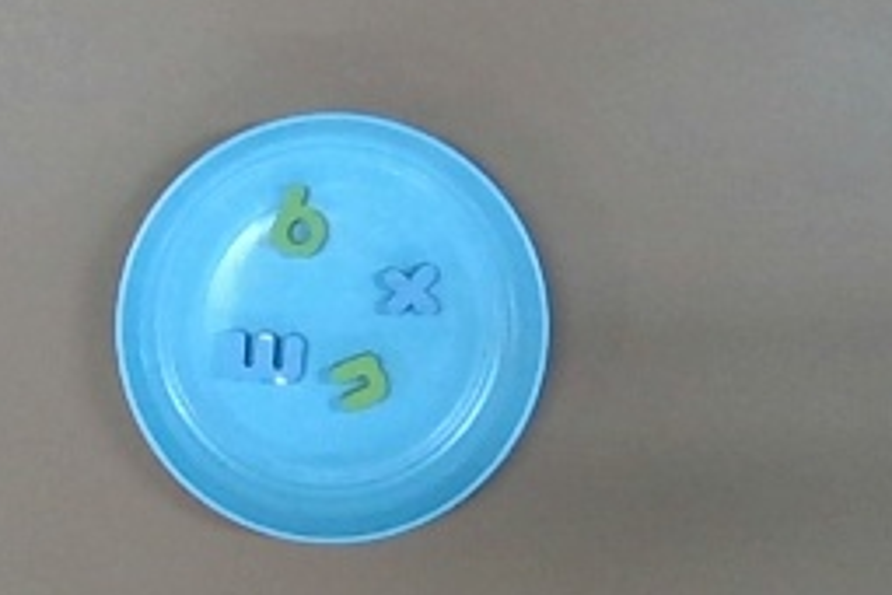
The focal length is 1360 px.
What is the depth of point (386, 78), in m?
0.645
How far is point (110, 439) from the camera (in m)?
0.653
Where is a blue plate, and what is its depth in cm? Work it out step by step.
Pixel: (190, 446)
Edges: (138, 425), (526, 231)
Span in pixels = √((526 − 138)² + (425 − 231)²) = 434 px
Real span ≈ 20.0 cm
Distance = focal length × real span ÷ span in pixels = 1360 × 20.0 ÷ 434 = 62.7 cm
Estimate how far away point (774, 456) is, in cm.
65.6
